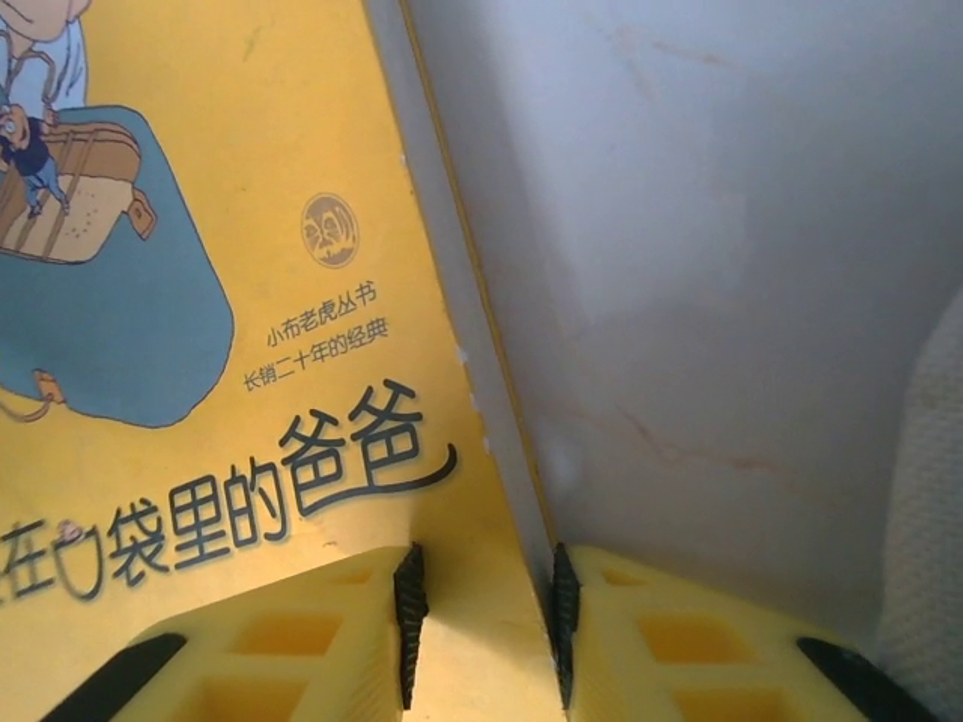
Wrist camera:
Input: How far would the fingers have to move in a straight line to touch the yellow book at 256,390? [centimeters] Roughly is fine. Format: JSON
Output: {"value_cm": 5}
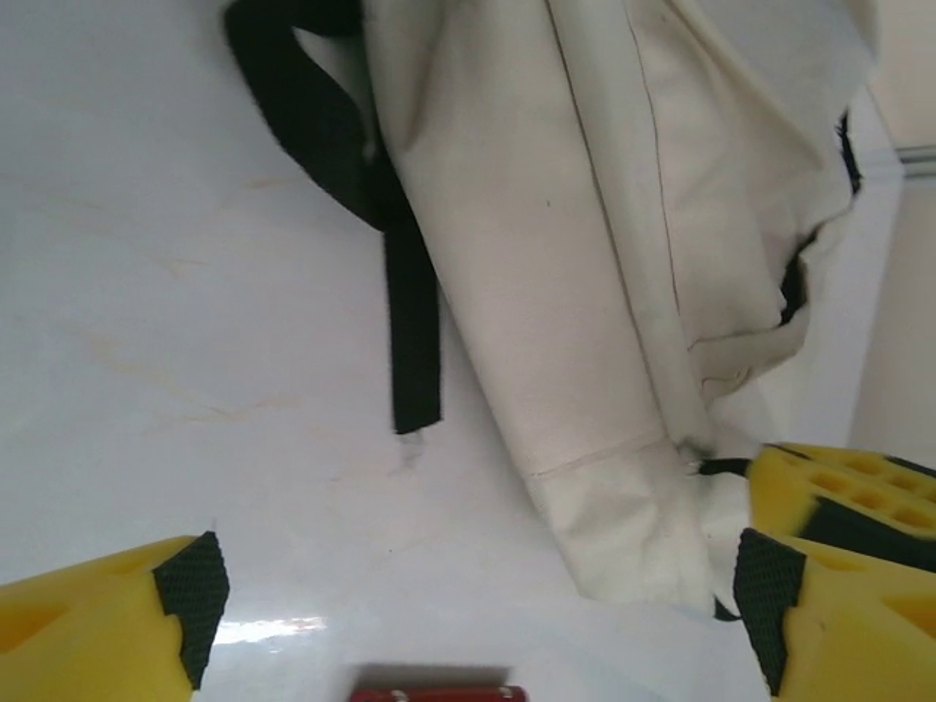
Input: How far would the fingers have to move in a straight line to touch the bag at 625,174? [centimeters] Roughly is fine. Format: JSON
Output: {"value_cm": 13}
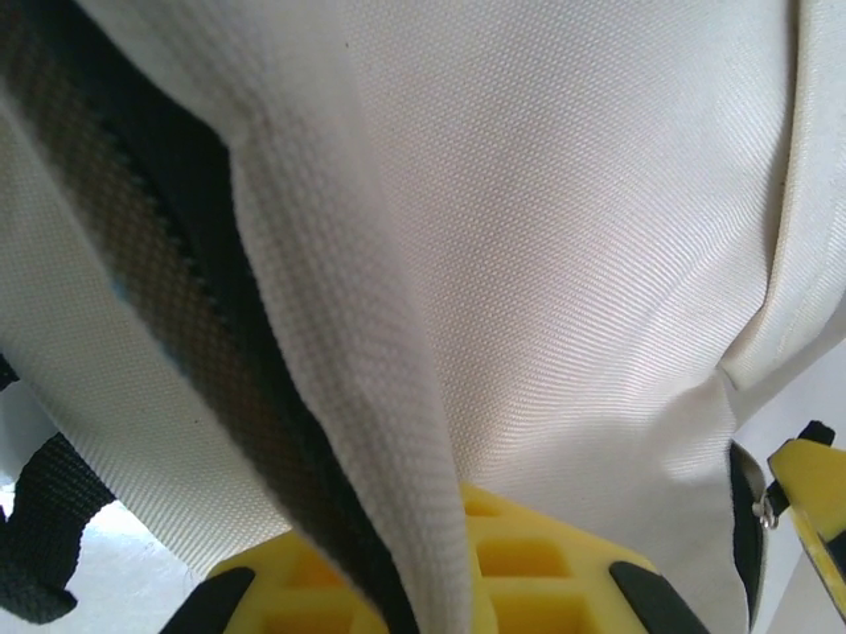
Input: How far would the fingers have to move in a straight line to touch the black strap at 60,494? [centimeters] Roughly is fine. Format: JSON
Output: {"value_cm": 8}
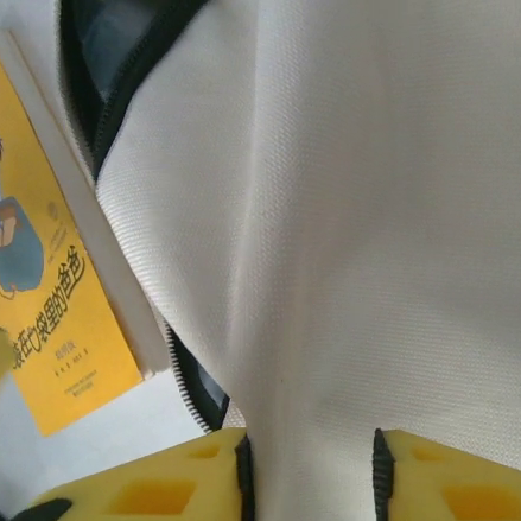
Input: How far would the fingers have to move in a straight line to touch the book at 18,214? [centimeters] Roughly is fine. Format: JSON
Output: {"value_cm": 25}
